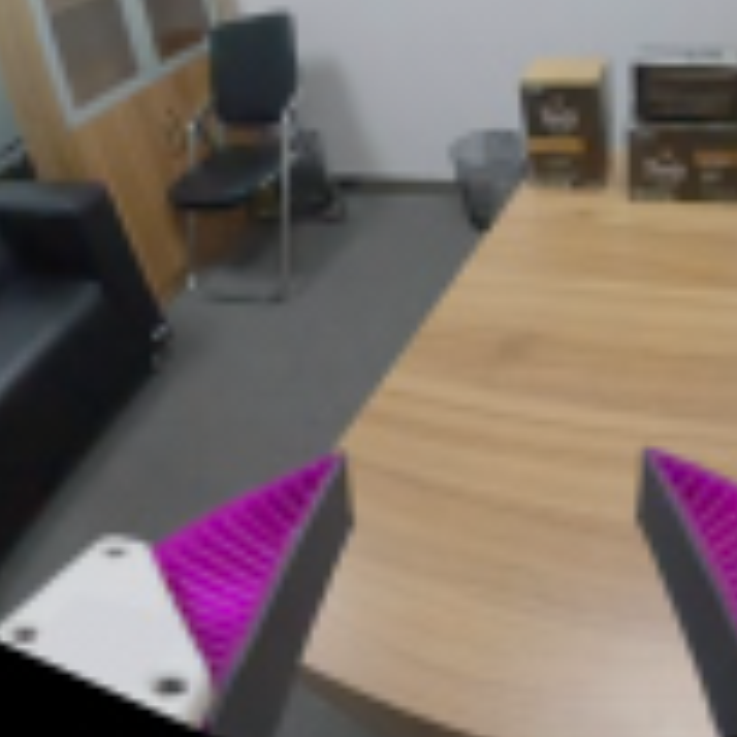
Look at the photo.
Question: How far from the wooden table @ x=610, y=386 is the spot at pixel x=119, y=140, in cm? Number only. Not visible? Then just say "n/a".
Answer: 191

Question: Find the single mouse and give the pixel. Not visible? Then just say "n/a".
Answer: n/a

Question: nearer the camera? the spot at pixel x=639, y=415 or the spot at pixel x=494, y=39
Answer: spot at pixel x=639, y=415

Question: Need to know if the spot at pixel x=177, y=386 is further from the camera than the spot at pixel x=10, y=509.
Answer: yes

